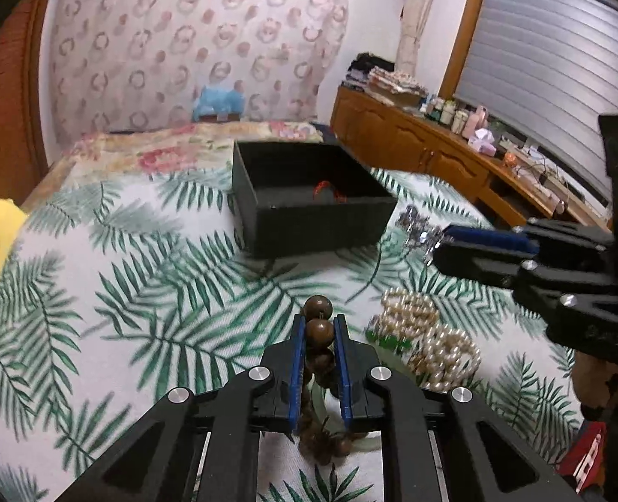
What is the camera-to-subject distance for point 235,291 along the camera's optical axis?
191mm

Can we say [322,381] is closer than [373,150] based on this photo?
Yes

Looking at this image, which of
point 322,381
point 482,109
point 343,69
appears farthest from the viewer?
point 343,69

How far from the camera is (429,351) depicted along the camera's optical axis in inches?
6.75

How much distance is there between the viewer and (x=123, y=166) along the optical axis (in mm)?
828

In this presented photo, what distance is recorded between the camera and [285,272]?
0.21 metres

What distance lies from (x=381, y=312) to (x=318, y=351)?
0.10 metres

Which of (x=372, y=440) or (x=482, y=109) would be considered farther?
(x=482, y=109)

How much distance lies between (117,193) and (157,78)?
1.82 meters

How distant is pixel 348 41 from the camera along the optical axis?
1653 millimetres

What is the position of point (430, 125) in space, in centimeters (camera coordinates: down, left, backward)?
(-75.4, -71.3, -132.1)

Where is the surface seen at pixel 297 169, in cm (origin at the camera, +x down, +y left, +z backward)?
(-9.6, 1.4, -30.3)

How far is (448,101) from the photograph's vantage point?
4.807ft

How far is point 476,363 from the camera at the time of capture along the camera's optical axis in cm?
17.5

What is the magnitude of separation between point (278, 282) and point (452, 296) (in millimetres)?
169

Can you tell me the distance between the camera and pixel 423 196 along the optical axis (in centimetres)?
37.9

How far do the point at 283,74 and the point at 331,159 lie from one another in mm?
1898

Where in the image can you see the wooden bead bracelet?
(319, 331)
